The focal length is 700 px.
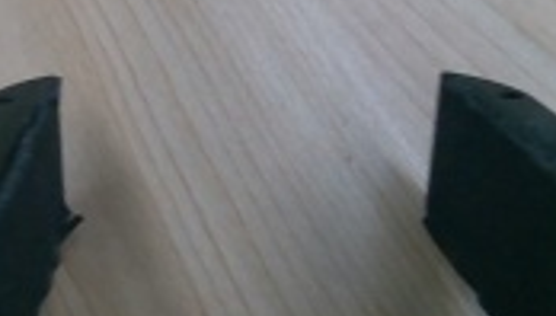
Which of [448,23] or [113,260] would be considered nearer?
[113,260]

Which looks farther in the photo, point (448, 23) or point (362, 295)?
point (448, 23)

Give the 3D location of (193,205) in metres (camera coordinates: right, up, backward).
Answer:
(-0.013, -0.007, -0.107)

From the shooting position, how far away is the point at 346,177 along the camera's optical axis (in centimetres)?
11.2

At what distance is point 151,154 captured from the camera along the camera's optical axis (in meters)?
0.11

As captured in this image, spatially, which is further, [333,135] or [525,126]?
[333,135]

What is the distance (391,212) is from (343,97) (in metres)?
0.02

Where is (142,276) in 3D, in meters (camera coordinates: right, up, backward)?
(-0.020, -0.017, -0.102)

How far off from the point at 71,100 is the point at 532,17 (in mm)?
82

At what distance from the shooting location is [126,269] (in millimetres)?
102

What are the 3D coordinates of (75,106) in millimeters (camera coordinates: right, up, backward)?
(-33, 8, -111)

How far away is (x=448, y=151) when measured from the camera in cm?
8.9

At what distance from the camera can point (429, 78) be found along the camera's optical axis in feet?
0.40

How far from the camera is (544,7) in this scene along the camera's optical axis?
0.425 feet

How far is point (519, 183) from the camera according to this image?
0.250ft

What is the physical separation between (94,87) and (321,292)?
0.159 feet

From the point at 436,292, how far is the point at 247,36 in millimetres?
51

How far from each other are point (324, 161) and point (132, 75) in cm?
3.5

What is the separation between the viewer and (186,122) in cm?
11.2

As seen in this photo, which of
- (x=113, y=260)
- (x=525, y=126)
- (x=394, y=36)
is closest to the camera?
(x=525, y=126)

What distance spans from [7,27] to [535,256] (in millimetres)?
90

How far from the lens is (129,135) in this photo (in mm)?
110

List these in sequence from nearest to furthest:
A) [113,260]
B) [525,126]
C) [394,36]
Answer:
[525,126] < [113,260] < [394,36]
